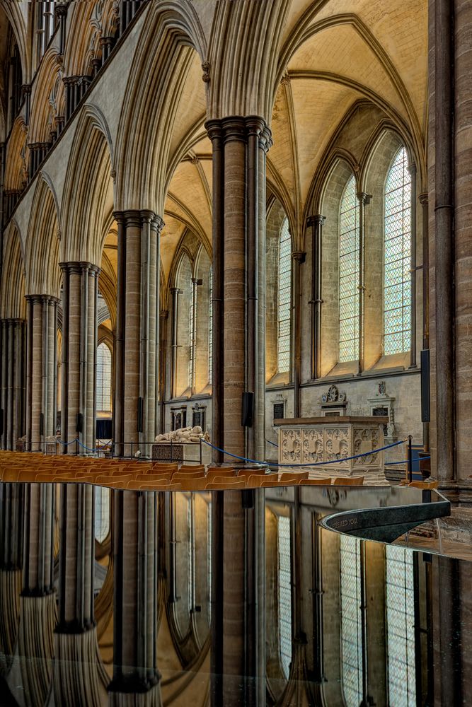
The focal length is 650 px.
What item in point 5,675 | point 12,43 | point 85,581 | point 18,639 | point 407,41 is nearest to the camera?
point 5,675

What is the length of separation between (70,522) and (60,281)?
24447 mm

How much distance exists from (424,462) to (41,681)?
39.9 ft

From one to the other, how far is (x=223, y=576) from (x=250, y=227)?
31.6ft

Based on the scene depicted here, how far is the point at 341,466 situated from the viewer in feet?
34.9

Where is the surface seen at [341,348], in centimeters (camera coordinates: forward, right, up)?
(2058, 336, 17)

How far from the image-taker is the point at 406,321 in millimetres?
17875

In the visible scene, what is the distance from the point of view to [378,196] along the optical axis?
62.7ft

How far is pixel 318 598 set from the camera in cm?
262

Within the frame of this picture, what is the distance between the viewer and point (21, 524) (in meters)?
4.77

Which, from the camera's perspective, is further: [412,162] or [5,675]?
[412,162]

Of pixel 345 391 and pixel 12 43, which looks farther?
pixel 12 43

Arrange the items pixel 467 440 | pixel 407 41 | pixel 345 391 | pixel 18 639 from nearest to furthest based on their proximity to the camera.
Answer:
1. pixel 18 639
2. pixel 467 440
3. pixel 407 41
4. pixel 345 391

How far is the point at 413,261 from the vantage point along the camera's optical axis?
56.1 feet

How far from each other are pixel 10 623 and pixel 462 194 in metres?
5.09

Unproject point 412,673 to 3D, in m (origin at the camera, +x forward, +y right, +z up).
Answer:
(1.76, 0.48, -0.87)

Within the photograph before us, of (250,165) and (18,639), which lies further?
(250,165)

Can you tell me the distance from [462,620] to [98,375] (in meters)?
45.2

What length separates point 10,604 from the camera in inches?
99.8

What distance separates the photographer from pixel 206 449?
58.7 ft

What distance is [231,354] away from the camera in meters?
11.7

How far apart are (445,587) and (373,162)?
17837mm

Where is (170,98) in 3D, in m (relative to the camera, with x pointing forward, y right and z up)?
(16.61, -1.69, 6.56)
